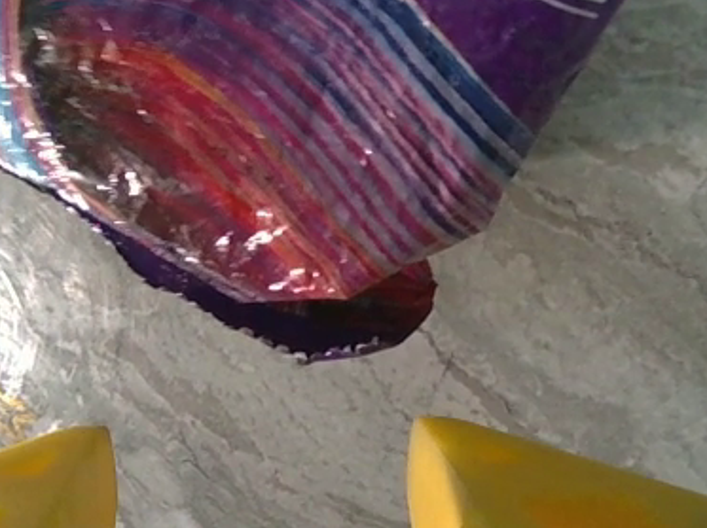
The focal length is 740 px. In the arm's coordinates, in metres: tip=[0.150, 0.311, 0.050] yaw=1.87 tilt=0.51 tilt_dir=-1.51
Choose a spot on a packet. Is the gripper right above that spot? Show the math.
Packet: at (253, 82)
Where the gripper would land: (362, 329)
Offset right in the image ≈ 0.001 m
Offset up in the image ≈ 0.048 m
Image right, in the arm's axes = (cos(yaw), sin(yaw)) = (cos(1.87), sin(1.87)) = (-0.295, 0.956)
Image up, in the arm's axes = (-sin(yaw), cos(yaw)) = (-0.956, -0.295)
Move = offset right * image right + offset up * image up = 0.001 * (-0.295, 0.956) + 0.048 * (-0.956, -0.295) = (-0.046, -0.013) m
New position = tip + move = (0.150, 0.311) + (-0.046, -0.013) = (0.104, 0.298) m
Length of the move = sqrt((-0.046)^2 + (-0.013)^2) = 0.048 m
Lined up (within 0.02 m)? 0.048 >= 0.02, so no
